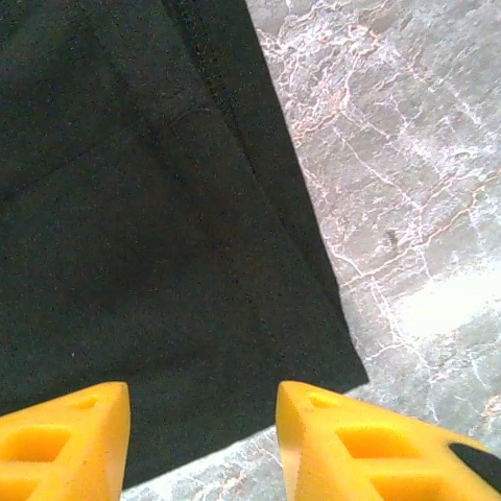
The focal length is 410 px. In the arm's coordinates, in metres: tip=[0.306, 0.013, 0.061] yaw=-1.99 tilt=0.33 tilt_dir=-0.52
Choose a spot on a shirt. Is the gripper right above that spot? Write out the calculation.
Shirt: at (52, 188)
Going straight down, the gripper lands at: (199, 331)
Offset right in the picture ≈ -0.046 m
Offset up in the picture ≈ 0.050 m
Picture right, in the arm's axes = (cos(yaw), sin(yaw)) = (cos(-1.99), sin(-1.99)) = (-0.407, -0.913)
Picture up, in the arm's axes = (-sin(yaw), cos(yaw)) = (0.913, -0.407)
Move = offset right * picture right + offset up * picture up = -0.046 * (-0.407, -0.913) + 0.050 * (0.913, -0.407) = (0.064, 0.022) m
New position = tip + move = (0.306, 0.013) + (0.064, 0.022) = (0.370, 0.035) m
Distance to move = sqrt(0.064^2 + 0.022^2) = 0.068 m
Lined up (within 0.02 m)? 0.068 >= 0.02, so no
